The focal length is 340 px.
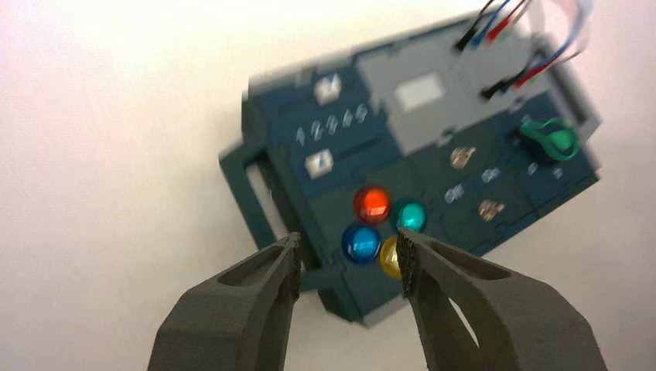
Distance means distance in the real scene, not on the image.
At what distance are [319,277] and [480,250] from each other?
0.149 meters

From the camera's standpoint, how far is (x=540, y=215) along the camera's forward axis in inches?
12.62

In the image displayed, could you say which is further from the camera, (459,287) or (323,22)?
(323,22)

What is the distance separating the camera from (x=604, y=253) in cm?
43.5

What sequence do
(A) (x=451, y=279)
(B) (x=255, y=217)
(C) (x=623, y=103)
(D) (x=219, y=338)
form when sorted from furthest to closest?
(C) (x=623, y=103) > (B) (x=255, y=217) > (A) (x=451, y=279) > (D) (x=219, y=338)

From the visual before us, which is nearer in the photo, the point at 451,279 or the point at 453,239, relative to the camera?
the point at 451,279

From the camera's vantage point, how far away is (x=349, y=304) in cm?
25.5

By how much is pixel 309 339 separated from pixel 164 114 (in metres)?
0.272

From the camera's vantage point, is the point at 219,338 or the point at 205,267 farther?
the point at 205,267

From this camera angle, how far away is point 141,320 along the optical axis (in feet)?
0.982

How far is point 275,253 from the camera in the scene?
0.371 ft

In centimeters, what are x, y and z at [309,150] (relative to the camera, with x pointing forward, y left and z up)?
(27.5, 1.4, 3.0)

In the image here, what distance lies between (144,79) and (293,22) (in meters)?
0.184

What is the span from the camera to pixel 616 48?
1.778ft

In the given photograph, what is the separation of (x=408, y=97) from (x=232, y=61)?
7.92 inches

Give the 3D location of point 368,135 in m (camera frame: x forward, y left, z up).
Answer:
(0.294, -0.036, 0.045)

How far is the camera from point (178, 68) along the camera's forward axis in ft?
1.181

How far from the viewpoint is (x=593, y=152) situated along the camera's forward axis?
474mm

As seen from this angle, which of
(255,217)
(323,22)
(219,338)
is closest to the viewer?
(219,338)

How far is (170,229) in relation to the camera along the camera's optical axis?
32.3 cm

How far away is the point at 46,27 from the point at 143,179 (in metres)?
0.187

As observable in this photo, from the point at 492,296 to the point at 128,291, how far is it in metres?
0.321

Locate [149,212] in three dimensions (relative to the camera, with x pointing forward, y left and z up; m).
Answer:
(0.322, 0.171, -0.025)
